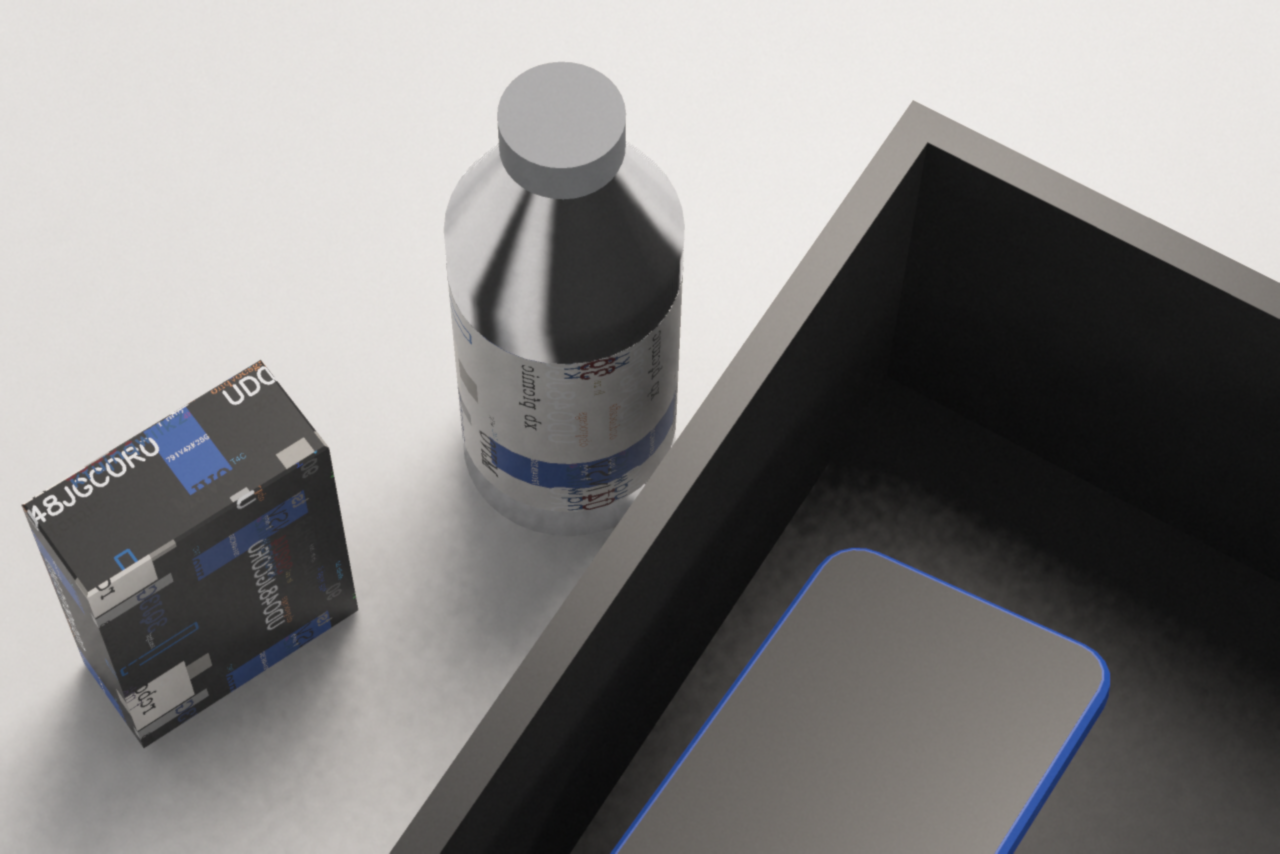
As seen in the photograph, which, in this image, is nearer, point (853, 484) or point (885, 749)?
point (885, 749)

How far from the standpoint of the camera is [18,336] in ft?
2.669

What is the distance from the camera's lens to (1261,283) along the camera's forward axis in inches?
26.99

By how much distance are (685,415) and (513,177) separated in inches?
6.12

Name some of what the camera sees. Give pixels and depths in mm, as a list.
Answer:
- bottle (565, 306): 684 mm

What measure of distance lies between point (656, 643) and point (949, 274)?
5.04 inches

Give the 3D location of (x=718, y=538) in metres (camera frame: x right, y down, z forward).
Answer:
(0.020, 0.028, 0.712)

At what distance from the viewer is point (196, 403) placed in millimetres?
695

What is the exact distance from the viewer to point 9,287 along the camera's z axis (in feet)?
2.695

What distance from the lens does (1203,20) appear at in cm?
87.2

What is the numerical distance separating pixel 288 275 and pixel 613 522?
125 mm

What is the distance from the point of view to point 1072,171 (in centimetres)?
84.5

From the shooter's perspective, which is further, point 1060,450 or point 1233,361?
point 1060,450

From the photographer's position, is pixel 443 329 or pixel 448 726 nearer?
pixel 448 726

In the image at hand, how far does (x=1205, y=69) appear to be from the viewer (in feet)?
2.831

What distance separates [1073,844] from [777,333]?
166mm

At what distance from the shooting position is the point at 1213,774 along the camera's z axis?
75.0 centimetres

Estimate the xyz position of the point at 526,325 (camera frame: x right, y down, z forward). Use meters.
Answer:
(-0.027, -0.025, 0.688)
